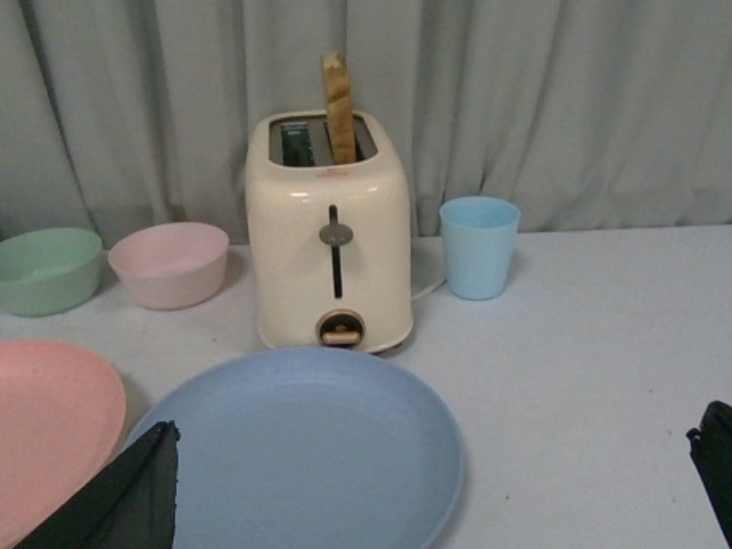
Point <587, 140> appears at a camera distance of 26.9 inches.
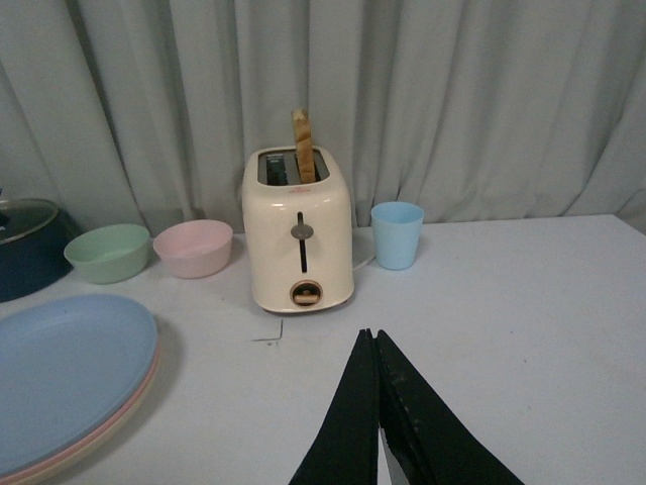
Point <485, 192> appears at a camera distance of 27.3 inches.
